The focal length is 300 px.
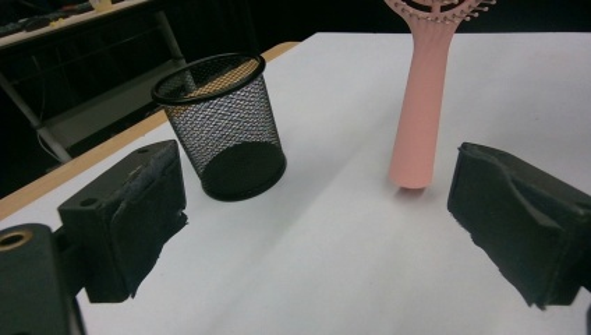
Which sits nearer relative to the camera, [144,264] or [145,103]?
[144,264]

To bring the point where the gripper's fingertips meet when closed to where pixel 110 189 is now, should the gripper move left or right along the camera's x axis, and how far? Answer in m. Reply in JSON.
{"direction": "left", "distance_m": 0.046}

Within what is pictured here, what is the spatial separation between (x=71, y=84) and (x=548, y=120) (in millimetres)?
1877

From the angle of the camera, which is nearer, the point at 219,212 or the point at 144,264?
the point at 144,264

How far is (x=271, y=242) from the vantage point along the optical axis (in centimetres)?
22.2

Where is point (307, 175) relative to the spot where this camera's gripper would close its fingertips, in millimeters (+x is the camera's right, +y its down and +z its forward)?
(6, 11, 165)

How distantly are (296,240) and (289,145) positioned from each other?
12.3cm

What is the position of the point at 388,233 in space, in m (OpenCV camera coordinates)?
(0.064, 0.046, 0.209)

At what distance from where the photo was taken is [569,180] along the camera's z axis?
0.214 metres

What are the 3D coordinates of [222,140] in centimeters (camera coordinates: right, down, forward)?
(-5.7, -2.1, 23.5)

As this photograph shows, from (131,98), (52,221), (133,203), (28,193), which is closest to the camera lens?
(133,203)

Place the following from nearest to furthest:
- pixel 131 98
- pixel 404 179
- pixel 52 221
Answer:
pixel 404 179
pixel 52 221
pixel 131 98

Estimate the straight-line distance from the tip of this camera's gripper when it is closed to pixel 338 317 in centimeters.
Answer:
11.2

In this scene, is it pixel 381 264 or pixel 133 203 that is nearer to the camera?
pixel 133 203

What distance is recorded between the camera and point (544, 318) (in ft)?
0.496

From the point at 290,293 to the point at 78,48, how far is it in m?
1.807

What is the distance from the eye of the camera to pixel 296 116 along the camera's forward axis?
362mm

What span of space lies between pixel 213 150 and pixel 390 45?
0.374 meters

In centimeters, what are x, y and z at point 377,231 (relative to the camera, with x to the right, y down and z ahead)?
(5.7, 4.4, 21.2)

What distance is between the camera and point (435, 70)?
0.623 ft

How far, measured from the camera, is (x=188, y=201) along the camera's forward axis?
0.904 ft

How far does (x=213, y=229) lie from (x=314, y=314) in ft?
0.356

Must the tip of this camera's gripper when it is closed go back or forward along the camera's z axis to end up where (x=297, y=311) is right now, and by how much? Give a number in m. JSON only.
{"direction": "forward", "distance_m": 0.070}

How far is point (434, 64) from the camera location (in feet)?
0.617

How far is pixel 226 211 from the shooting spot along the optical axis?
0.256m

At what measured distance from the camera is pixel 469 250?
188 mm

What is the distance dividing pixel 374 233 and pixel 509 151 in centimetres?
14.1
